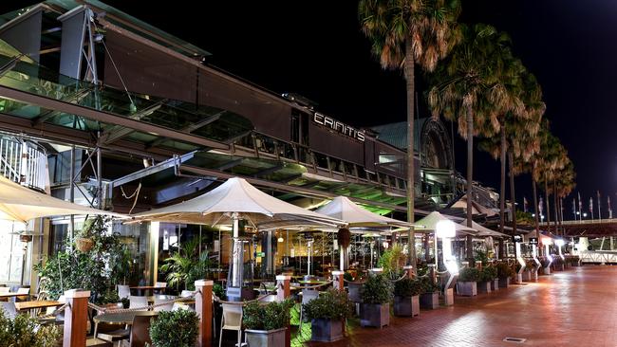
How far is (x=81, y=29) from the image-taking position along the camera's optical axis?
13.5 meters

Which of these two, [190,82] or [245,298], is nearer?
[245,298]

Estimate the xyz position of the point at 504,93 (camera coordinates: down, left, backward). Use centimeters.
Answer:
(-380, -930, -2530)

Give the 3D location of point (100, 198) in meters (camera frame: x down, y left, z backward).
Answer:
(0.58, 4.77, -12.20)

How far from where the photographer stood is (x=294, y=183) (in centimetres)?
2017

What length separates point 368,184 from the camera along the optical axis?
25391mm

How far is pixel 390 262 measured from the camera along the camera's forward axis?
657 inches

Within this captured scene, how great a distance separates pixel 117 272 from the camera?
13398mm

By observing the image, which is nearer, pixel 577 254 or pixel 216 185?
pixel 216 185

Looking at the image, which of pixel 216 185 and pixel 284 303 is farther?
pixel 216 185

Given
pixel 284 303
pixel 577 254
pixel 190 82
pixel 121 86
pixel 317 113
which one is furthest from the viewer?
pixel 577 254

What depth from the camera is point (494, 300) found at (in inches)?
738

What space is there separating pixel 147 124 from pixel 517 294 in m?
15.9

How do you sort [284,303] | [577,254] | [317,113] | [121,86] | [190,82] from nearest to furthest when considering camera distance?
[284,303], [121,86], [190,82], [317,113], [577,254]

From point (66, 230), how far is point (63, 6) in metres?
6.71

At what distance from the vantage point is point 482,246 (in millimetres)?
54344

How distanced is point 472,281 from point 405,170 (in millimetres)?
11918

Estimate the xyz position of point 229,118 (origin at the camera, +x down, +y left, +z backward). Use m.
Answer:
(-1.54, 2.19, -14.77)

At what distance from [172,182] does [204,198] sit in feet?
22.0

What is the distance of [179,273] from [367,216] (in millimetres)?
5351

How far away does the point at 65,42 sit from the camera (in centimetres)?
1381

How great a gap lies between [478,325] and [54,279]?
9490mm

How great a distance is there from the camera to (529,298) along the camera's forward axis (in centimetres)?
1911
